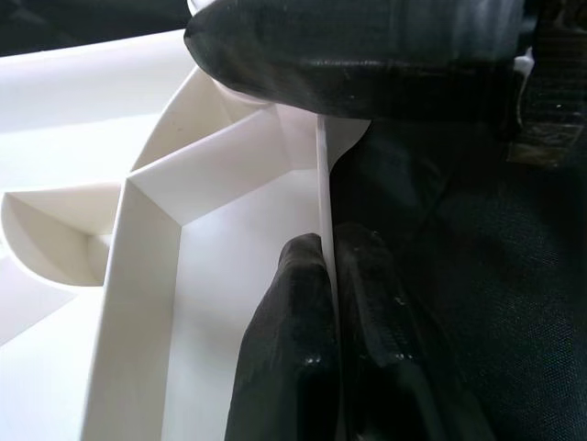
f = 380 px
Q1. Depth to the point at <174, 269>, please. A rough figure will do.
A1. 14 centimetres

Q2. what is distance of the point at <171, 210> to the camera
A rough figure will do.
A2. 14 centimetres

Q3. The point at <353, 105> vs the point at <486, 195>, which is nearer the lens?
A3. The point at <353, 105>

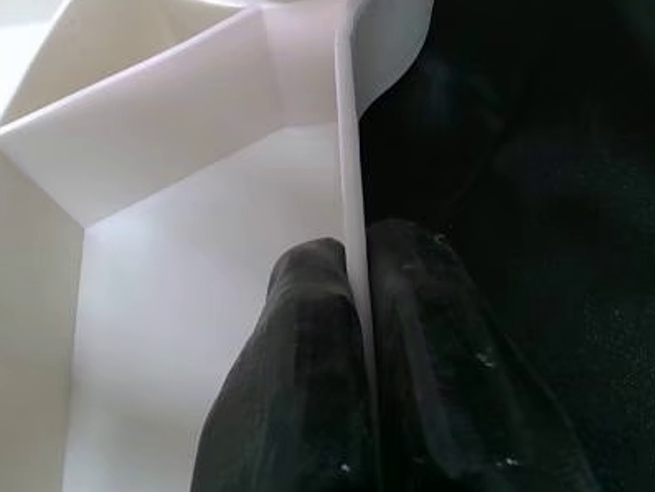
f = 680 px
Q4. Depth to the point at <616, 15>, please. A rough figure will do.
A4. 17 centimetres

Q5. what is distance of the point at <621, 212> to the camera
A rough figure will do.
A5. 15 centimetres

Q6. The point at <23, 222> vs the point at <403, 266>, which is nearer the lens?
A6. The point at <403, 266>

